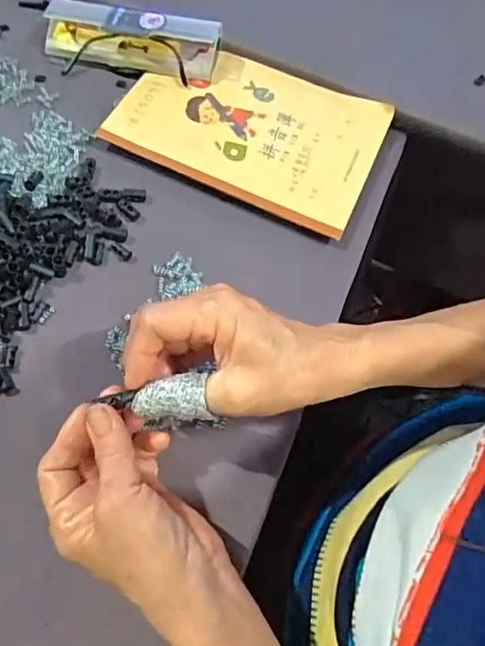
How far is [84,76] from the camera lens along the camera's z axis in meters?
0.467

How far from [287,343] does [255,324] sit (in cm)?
2.1

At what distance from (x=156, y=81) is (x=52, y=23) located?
4.59 inches

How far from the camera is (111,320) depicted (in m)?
0.368

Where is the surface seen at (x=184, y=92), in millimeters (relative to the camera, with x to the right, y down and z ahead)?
(-52, -199, 454)

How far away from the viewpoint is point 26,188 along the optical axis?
0.385 m

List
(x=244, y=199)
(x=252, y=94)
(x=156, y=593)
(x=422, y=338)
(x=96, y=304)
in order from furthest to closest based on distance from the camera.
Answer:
(x=252, y=94) > (x=244, y=199) > (x=96, y=304) > (x=422, y=338) > (x=156, y=593)

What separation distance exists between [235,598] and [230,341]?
119 mm

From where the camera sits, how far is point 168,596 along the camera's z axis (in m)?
0.246

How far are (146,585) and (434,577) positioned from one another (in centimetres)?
13.6

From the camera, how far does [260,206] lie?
0.425 m

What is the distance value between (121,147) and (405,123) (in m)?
0.247

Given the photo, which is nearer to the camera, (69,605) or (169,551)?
(169,551)

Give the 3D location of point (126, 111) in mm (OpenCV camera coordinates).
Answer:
(-98, -178, 436)

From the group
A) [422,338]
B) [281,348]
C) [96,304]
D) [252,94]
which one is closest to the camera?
[281,348]

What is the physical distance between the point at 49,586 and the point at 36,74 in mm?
413

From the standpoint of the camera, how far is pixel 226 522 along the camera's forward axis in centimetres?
32.8

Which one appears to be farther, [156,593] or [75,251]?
[75,251]

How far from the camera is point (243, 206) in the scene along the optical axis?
16.80 inches

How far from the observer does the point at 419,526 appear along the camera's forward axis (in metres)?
0.305

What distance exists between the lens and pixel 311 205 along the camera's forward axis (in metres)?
0.429

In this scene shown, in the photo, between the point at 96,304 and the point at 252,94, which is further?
the point at 252,94

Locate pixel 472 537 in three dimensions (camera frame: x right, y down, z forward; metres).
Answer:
(0.104, 0.100, 0.281)
